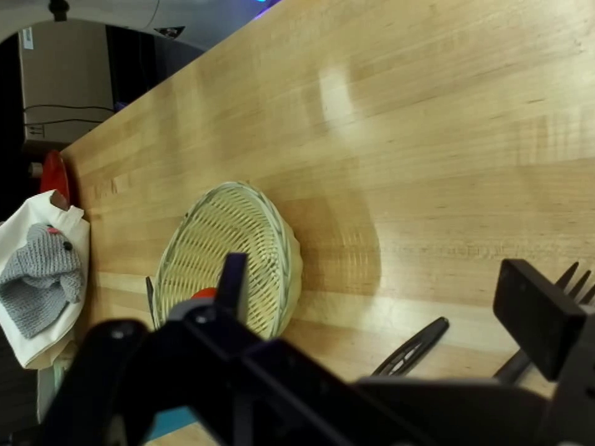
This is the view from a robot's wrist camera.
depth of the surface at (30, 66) The surface at (30, 66) lies at roughly 1.267 m from the camera.
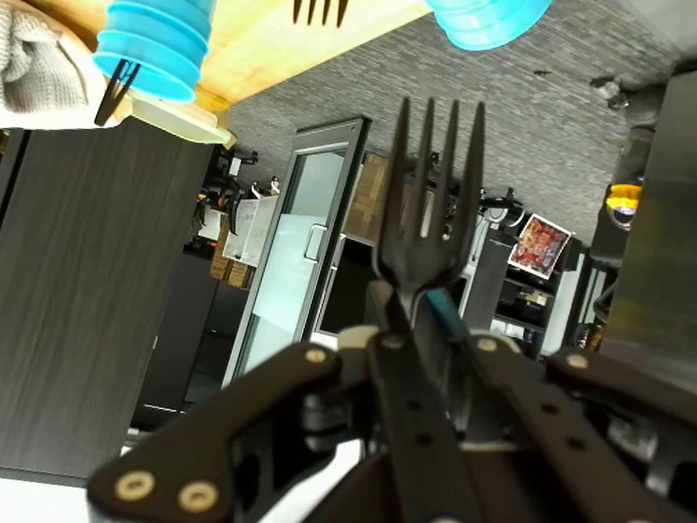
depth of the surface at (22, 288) The surface at (22, 288) lies at roughly 1.084 m from the camera.
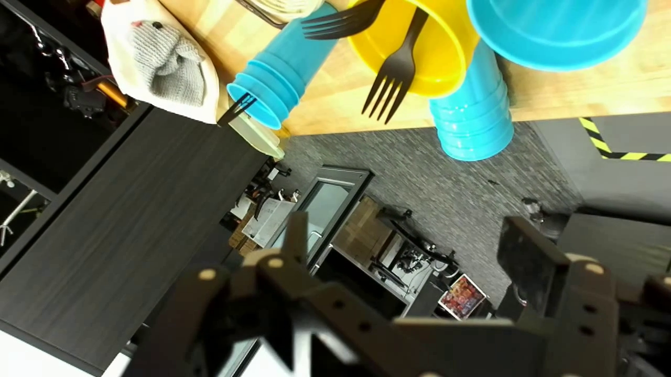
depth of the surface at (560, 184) The surface at (560, 184) lies at roughly 2.285 m from the camera.
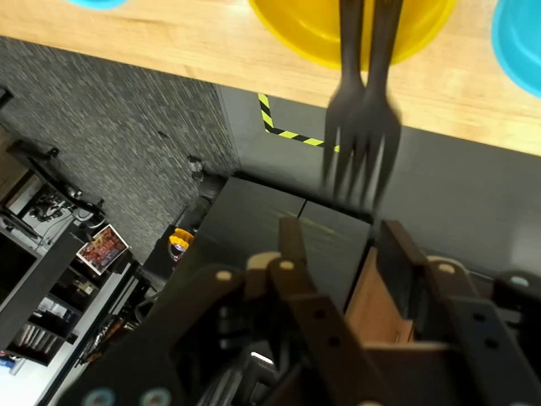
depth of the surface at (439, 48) The surface at (439, 48) lies at roughly 0.301 m from the camera.
